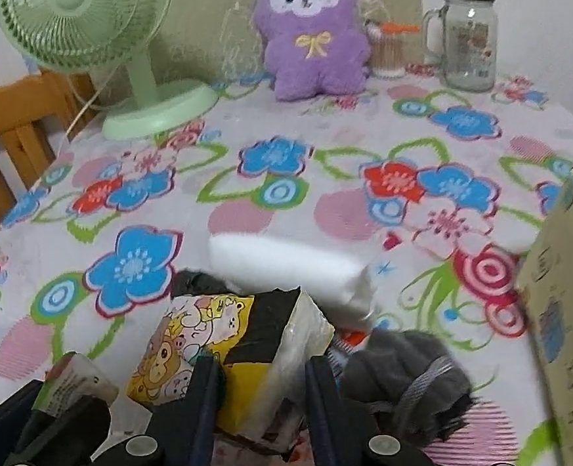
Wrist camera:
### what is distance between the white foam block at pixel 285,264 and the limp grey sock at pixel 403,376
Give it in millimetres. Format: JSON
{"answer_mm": 71}

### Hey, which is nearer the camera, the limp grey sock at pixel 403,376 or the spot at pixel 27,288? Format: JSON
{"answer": "limp grey sock at pixel 403,376"}

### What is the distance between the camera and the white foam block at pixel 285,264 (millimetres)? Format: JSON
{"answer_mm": 163}

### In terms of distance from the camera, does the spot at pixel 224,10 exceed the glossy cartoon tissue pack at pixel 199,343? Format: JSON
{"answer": true}

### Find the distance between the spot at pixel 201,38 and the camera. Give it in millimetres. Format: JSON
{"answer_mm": 585}

